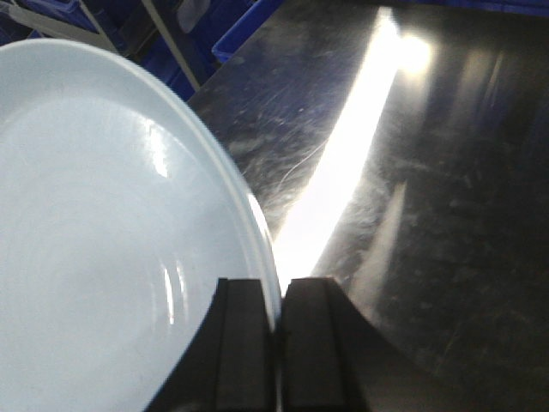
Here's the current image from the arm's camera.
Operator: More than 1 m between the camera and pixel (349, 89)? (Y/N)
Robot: N
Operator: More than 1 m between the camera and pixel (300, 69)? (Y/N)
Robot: N
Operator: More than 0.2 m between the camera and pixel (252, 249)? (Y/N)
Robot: N
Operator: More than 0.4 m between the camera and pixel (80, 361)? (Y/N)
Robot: N
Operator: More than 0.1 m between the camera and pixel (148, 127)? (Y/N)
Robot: Y
